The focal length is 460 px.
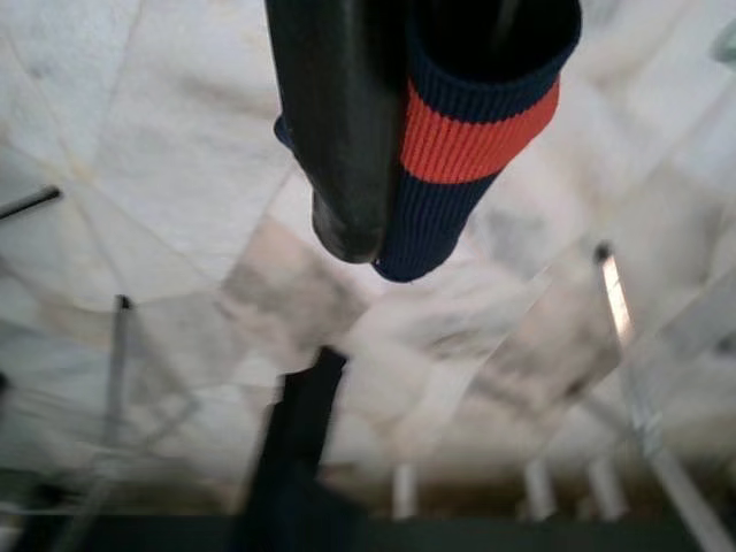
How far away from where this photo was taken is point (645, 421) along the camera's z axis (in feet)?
2.554

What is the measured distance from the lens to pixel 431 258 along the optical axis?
90 mm

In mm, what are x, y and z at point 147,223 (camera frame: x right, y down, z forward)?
(-438, -119, 907)

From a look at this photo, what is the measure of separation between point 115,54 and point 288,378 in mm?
635

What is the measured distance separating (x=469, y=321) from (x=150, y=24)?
803 millimetres

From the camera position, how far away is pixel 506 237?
88.3 centimetres

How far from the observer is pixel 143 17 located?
0.695 meters

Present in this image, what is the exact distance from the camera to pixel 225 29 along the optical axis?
703 mm

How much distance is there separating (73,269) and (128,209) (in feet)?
0.728

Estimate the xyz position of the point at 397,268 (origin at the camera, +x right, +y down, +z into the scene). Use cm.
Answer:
(0.6, -0.3, 9.4)

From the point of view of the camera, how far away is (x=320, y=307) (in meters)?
1.010

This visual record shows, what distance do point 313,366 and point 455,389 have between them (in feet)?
1.433

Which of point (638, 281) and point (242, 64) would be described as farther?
point (638, 281)

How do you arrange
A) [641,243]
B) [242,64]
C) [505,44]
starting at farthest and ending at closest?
[641,243], [242,64], [505,44]

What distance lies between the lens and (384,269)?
99mm

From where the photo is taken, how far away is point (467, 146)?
61mm

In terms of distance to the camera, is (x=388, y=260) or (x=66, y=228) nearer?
(x=388, y=260)
